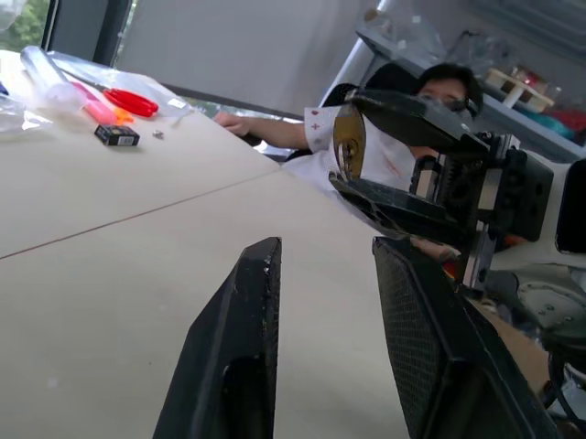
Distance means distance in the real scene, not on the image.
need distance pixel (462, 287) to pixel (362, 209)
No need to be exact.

0.06 m

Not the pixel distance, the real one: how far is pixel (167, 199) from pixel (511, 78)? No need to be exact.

1.43 m

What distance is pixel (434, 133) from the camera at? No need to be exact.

0.14 m

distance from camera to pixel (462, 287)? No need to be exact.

0.16 m

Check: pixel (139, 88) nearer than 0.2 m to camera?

no

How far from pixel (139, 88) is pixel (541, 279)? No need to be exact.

0.61 m

